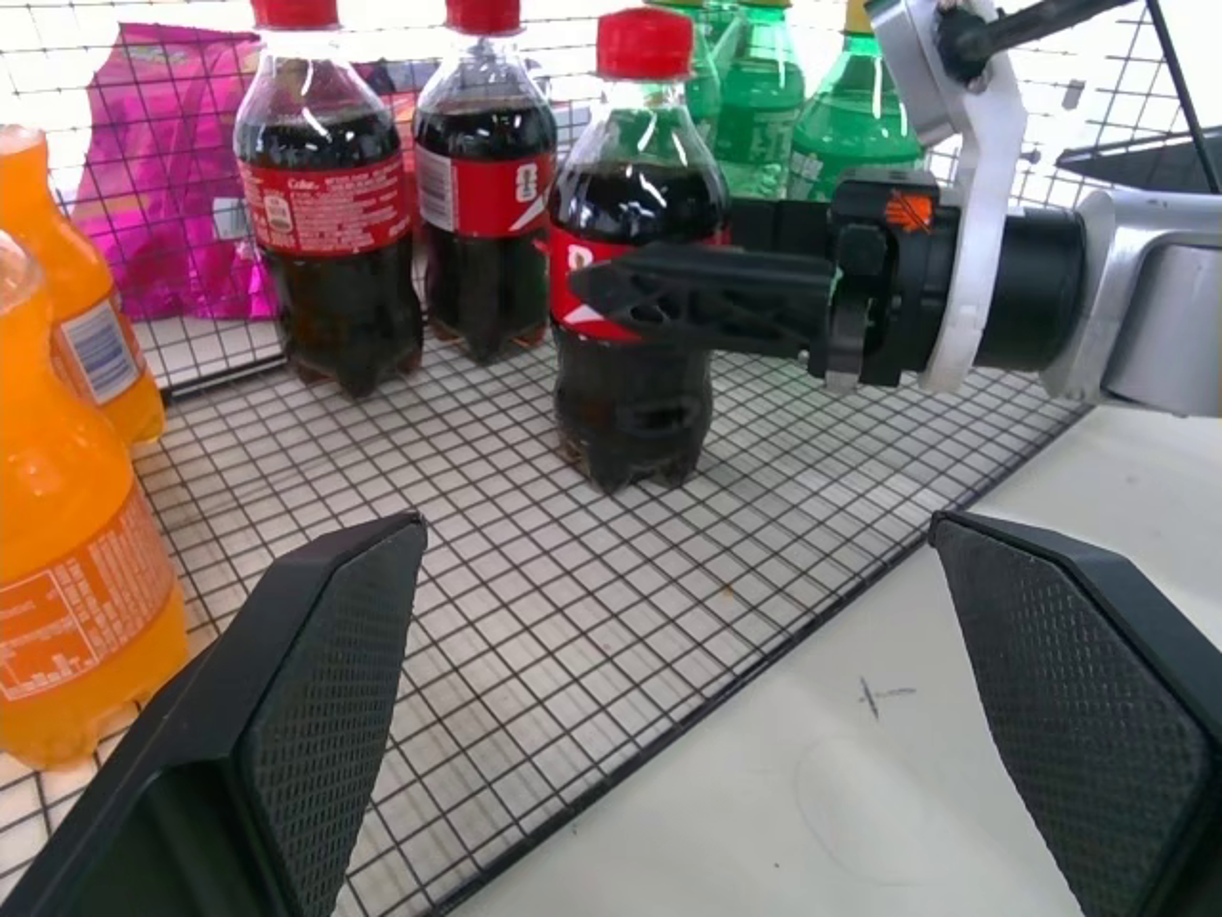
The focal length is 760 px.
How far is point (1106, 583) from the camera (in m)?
0.07
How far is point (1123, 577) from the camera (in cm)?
7.4
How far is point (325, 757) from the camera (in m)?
0.07
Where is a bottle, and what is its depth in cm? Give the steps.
Pixel: (316, 138)
Opposite edges: (251, 211), (405, 176)
Apparent span = √((405 - 251)² + (211 - 176)²) = 158 px
Physical span ≈ 5.9 cm
Distance = focal length × physical span / apparent span = 760 × 5.9 / 158 = 28.4 cm
